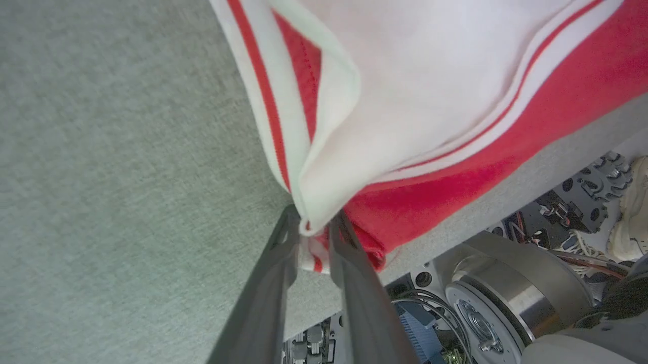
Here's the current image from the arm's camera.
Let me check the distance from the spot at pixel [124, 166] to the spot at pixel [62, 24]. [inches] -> Straight line: 2.1 in.
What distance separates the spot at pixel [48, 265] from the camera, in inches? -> Roughly 4.0 in from the viewpoint.
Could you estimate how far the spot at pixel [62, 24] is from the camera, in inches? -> The depth is 3.2 in.
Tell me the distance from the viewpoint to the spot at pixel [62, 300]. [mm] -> I'd estimate 107 mm.
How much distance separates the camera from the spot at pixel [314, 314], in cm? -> Roughly 14.8 cm from the viewpoint.
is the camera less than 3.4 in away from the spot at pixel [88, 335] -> no
